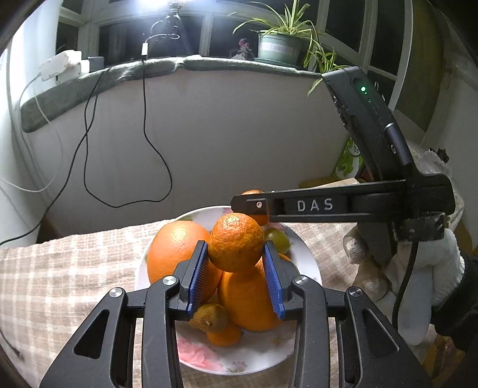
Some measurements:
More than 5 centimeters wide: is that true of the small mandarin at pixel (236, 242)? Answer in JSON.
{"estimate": false}

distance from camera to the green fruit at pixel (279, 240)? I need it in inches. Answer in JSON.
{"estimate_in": 7.0}

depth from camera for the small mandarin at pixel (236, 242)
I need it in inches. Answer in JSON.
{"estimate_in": 4.0}

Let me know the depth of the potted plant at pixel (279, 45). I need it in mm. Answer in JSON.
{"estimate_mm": 382}

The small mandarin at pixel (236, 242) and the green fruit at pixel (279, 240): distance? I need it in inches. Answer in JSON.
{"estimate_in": 3.4}

